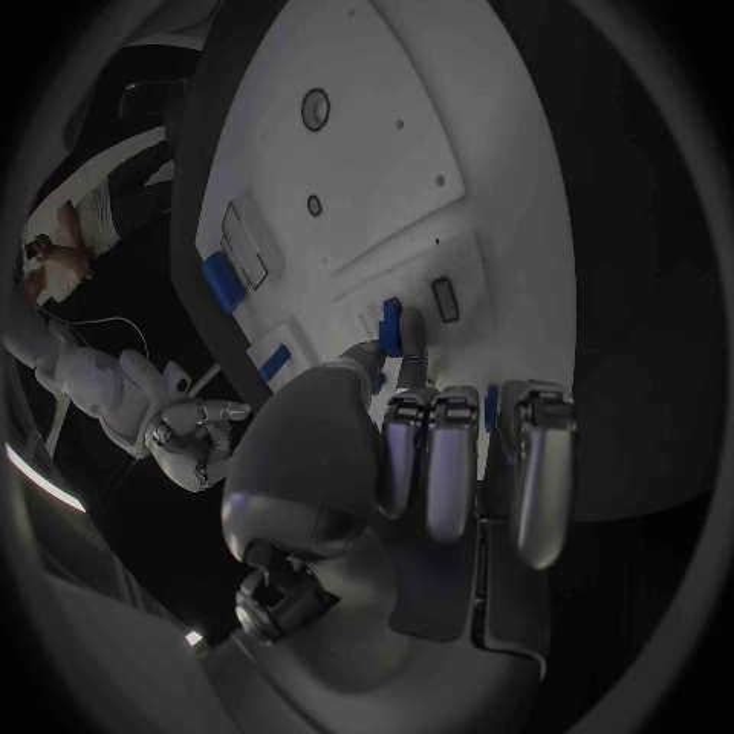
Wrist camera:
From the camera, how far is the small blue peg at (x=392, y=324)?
5.0 inches or so.
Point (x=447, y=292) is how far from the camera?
Point (x=447, y=292) sits about 4.4 inches away.
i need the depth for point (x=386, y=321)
The depth is 5.1 inches.
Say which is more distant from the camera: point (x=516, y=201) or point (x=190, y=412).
Looks like point (x=190, y=412).
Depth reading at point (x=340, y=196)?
The depth is 4.3 inches.
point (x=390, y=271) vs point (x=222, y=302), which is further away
The farther one is point (x=222, y=302).
